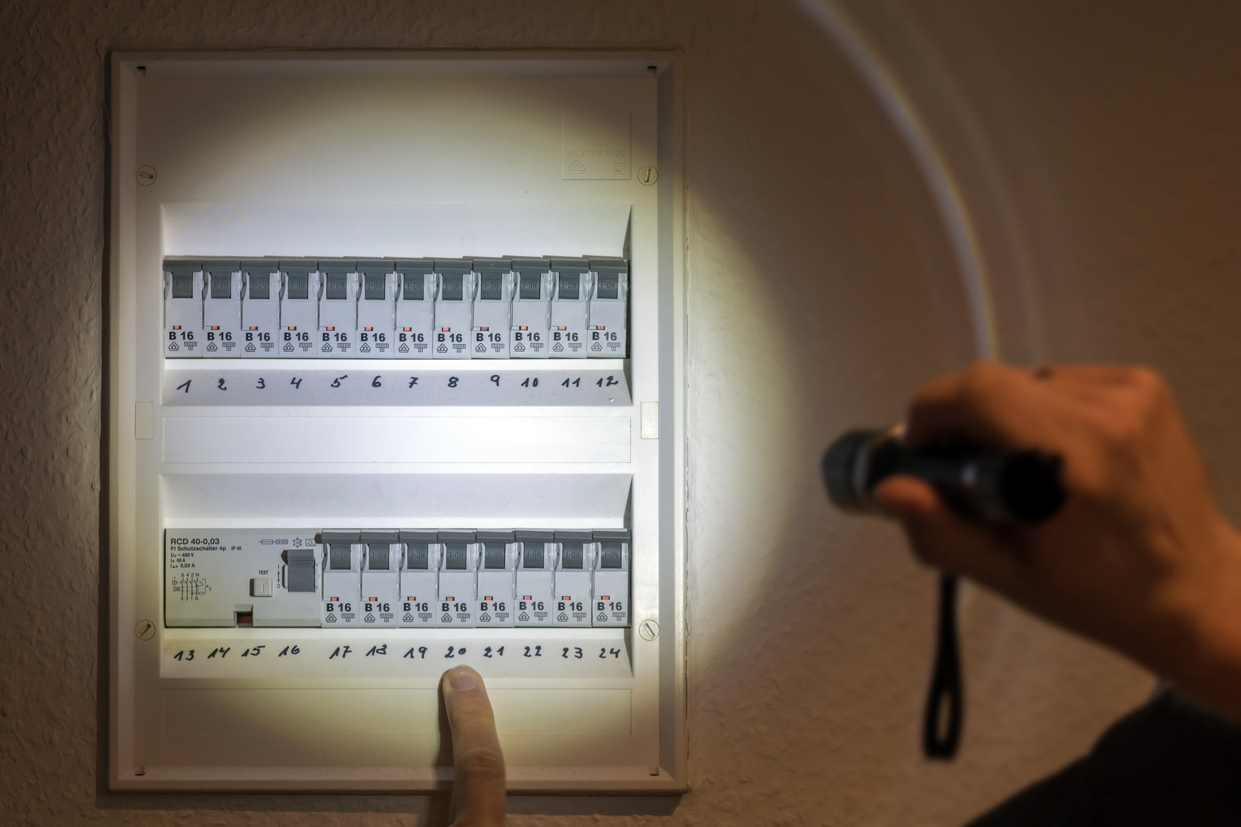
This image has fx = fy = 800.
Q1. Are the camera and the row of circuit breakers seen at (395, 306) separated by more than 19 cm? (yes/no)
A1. yes

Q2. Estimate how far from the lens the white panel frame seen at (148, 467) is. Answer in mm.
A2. 371 mm

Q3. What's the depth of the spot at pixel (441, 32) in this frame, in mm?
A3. 369 mm

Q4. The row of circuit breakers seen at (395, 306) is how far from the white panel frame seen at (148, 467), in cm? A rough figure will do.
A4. 14 cm

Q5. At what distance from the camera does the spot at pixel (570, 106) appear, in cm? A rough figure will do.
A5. 37 cm

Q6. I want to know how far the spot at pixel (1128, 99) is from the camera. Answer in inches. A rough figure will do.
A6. 14 in

